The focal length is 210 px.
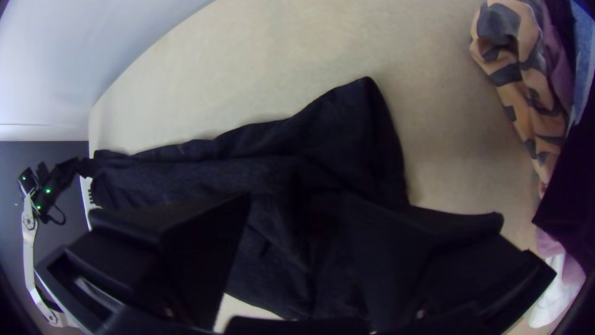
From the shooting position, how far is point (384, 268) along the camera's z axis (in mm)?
63

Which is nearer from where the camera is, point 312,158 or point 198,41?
point 312,158

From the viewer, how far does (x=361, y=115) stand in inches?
4.67

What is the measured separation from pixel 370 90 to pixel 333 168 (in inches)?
2.04

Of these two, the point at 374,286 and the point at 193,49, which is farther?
the point at 193,49

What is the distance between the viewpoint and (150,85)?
25.3cm

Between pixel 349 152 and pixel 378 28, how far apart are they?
9.6cm

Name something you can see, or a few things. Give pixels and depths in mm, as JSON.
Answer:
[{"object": "t-shirt", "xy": [334, 137], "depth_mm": 125}]

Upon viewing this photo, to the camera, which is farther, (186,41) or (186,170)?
(186,41)

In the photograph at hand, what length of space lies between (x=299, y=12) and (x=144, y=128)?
0.267 meters

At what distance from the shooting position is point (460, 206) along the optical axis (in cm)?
11.3

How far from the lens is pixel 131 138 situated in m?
0.281

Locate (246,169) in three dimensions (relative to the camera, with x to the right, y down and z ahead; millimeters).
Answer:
(-35, 19, 141)

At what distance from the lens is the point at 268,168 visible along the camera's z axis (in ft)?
0.439

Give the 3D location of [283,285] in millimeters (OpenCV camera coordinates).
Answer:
(-11, 112, 139)

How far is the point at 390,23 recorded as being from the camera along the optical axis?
131 mm

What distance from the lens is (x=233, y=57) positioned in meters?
0.187

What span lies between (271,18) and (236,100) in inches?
3.28
